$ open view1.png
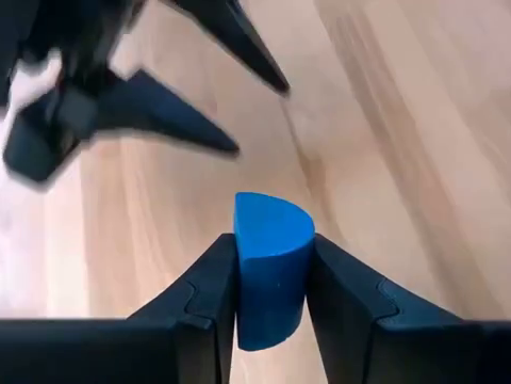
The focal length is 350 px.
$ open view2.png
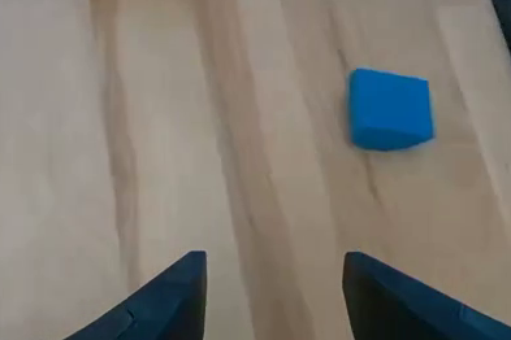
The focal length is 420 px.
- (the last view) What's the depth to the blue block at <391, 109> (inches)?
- 7.4 inches
